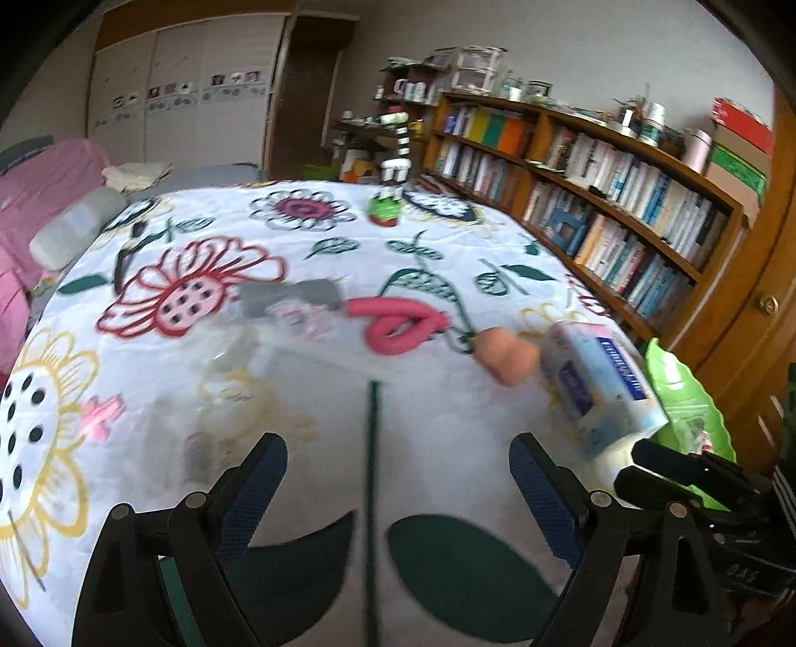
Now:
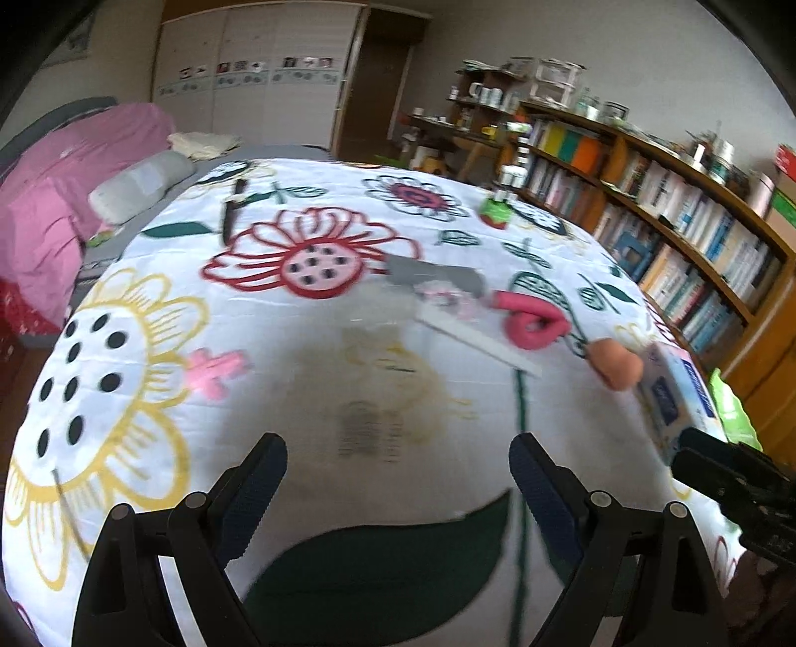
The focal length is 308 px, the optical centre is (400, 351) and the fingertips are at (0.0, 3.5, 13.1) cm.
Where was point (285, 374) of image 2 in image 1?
[149, 412]
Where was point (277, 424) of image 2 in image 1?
[140, 458]
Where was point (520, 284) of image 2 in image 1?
[397, 283]
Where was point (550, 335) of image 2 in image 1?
[420, 335]
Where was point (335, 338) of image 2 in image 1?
[187, 373]
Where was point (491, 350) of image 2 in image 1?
[342, 364]
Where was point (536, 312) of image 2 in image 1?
[400, 313]
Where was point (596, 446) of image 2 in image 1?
[475, 454]
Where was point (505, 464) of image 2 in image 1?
[349, 483]
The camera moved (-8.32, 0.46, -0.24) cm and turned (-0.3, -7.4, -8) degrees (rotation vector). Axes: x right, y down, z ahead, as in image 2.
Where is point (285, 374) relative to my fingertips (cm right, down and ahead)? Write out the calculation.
Same point in image 1: (149, 412)
Lens distortion: too large to triangulate
Depth ≈ 17.5 cm
Right of the camera ≈ -6.9 cm
Down from the camera ≈ 1.4 cm
Offset = (right, down, depth) − fingertips = (-6.9, 1.4, 17.5) − (0.0, 3.5, 13.1) = (-6.9, -2.1, 4.4) cm
Would closing now pinch that exact spot? no
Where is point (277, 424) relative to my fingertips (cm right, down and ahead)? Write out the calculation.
Same point in image 1: (140, 458)
Lens distortion: too large to triangulate
Depth ≈ 15.4 cm
Right of the camera ≈ -6.7 cm
Down from the camera ≈ 4.0 cm
Offset = (right, down, depth) − fingertips = (-6.7, 4.0, 15.4) − (0.0, 3.5, 13.1) = (-6.7, 0.5, 2.3) cm
Would closing now pinch that exact spot? no
